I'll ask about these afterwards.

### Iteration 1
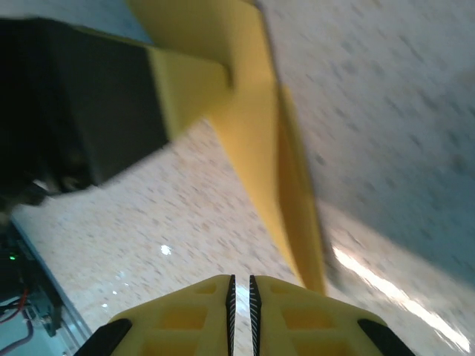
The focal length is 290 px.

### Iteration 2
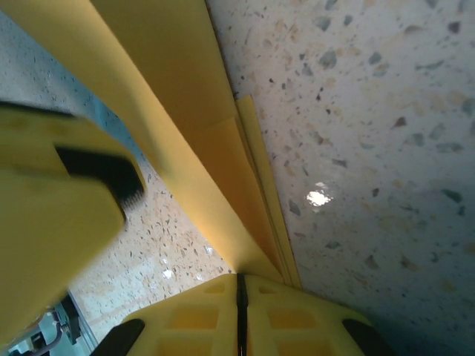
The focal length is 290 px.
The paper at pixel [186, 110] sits seventy-four millimetres from the camera.
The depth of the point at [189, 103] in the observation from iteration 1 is one hundred fourteen millimetres.
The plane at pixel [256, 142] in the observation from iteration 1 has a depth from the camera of one hundred thirty-two millimetres.
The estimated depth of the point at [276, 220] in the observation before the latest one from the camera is one hundred thirty-three millimetres.
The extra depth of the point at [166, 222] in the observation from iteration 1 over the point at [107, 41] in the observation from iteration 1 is ninety-four millimetres.
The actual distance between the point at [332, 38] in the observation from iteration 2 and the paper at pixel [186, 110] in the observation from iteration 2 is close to thirty-eight millimetres.
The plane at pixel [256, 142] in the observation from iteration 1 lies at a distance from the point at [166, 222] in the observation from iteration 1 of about eighty-nine millimetres.
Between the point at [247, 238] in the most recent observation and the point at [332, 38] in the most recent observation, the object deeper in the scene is the point at [247, 238] in the most recent observation.
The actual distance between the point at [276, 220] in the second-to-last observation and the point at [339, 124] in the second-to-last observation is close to fifty millimetres.
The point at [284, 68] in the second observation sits sixty-six millimetres from the camera.
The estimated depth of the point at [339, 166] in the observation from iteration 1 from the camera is one hundred twelve millimetres.
